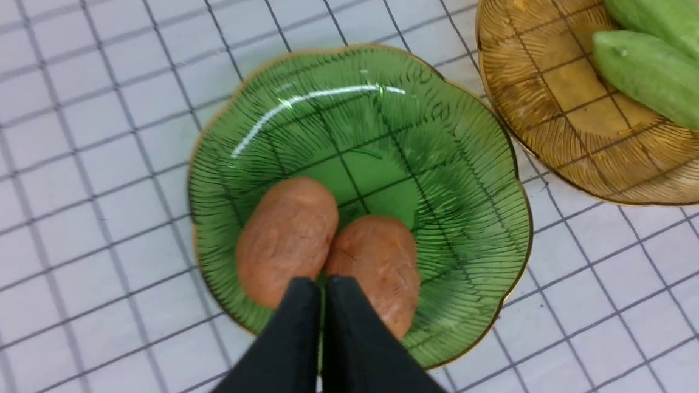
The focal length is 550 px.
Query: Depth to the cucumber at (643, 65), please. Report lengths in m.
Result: 0.438 meters.
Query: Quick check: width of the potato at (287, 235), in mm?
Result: 59 millimeters.
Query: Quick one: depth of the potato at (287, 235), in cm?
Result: 35.6 centimeters.
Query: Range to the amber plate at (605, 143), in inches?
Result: 18.2 inches.
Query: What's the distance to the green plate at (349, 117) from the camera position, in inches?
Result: 17.6 inches.
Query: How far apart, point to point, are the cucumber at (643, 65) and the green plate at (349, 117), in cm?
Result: 23.6 centimeters.
